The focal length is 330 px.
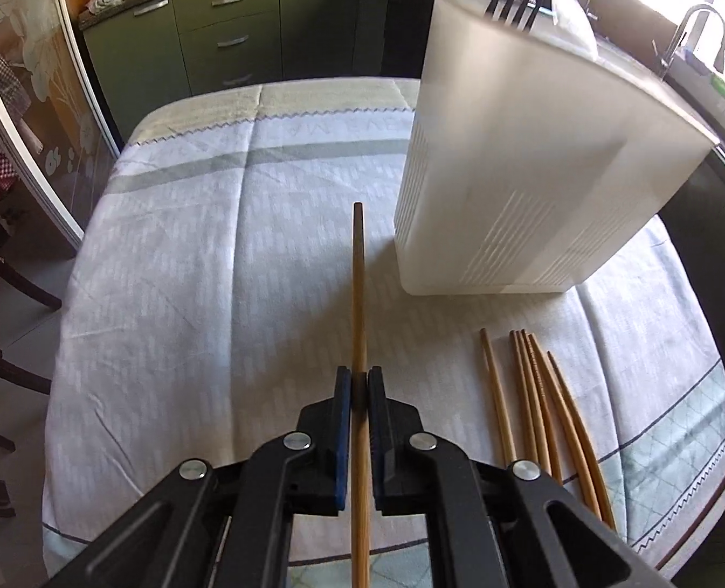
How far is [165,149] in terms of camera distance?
9.97 inches

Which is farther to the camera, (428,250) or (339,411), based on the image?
(428,250)

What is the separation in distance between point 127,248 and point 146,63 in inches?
56.02

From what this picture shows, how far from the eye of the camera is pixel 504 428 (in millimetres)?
160

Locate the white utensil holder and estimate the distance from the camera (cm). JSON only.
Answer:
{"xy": [522, 170], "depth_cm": 10.5}

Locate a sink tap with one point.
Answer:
(671, 49)

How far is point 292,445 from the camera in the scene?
0.08m

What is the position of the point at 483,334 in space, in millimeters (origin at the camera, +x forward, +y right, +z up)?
(187, 72, -24)

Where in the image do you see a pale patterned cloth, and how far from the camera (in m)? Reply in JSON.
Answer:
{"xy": [199, 267], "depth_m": 0.196}

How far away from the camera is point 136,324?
0.17m

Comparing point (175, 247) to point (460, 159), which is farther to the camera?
point (175, 247)

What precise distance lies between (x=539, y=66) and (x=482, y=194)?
5.8 cm

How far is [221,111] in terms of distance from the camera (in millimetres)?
285

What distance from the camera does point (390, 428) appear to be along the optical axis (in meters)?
0.08

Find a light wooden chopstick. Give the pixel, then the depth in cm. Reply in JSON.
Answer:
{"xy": [359, 288], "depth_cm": 14.4}

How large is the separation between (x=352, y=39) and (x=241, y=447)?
1.85 metres

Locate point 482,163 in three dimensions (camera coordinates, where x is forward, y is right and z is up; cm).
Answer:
(10.3, 4.1, 4.5)

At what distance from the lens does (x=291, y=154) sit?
25.3cm

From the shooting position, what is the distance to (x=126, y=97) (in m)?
1.01

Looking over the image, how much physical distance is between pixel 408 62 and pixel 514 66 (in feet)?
4.70

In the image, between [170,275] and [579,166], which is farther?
[170,275]
